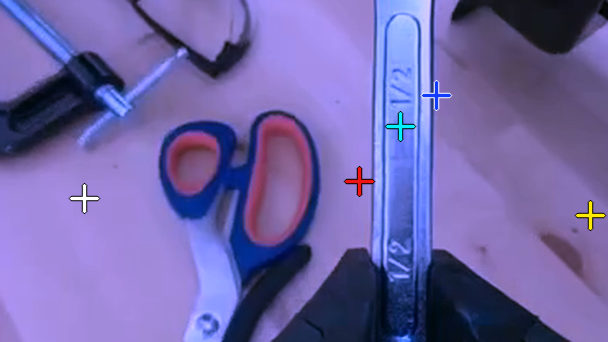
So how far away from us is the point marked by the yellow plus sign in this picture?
roughly 26.6 centimetres
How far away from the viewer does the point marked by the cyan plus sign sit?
roughly 9.8 centimetres
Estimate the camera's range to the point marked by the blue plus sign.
roughly 30.4 centimetres
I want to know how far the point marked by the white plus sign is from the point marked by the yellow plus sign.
roughly 25.7 centimetres
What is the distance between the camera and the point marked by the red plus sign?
roughly 27.6 centimetres
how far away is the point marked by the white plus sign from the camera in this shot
roughly 26.9 centimetres
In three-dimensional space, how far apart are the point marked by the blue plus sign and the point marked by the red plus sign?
roughly 7.4 centimetres
